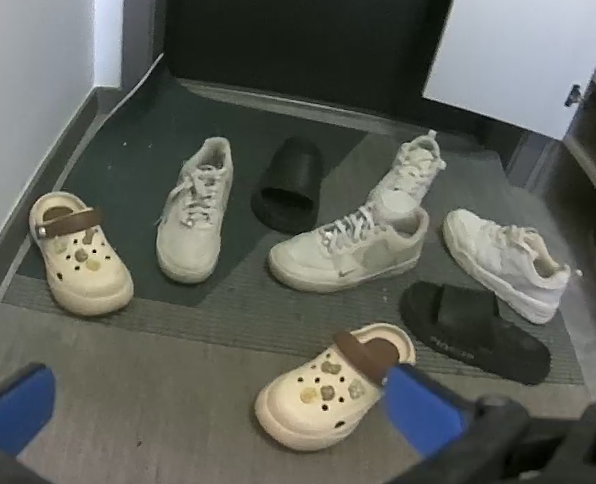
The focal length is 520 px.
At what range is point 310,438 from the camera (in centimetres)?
58.6

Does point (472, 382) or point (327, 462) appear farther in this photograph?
point (472, 382)

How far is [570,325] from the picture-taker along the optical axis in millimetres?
911

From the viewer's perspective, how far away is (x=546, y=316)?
872 millimetres

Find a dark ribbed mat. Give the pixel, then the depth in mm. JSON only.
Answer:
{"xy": [201, 316], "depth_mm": 729}

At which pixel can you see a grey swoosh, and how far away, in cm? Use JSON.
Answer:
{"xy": [350, 251], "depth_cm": 80.7}

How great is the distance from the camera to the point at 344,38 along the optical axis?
1189 millimetres

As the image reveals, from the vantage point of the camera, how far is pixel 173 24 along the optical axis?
45.10 inches

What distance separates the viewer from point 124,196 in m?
0.873

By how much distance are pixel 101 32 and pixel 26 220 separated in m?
0.464

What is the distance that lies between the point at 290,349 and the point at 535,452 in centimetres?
64.8

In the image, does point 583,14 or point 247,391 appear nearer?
point 247,391

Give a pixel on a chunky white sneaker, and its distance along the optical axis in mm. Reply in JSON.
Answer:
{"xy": [508, 260], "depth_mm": 881}

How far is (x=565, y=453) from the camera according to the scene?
7.6cm

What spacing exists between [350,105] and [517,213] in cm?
50.8

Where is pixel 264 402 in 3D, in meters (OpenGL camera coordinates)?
(-0.038, -0.197, -0.604)

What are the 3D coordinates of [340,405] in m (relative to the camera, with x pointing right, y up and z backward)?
(0.056, -0.200, -0.607)

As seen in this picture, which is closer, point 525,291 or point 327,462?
point 327,462

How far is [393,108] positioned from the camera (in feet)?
4.325

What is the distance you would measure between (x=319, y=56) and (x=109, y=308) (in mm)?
847

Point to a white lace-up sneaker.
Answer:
(194, 212)
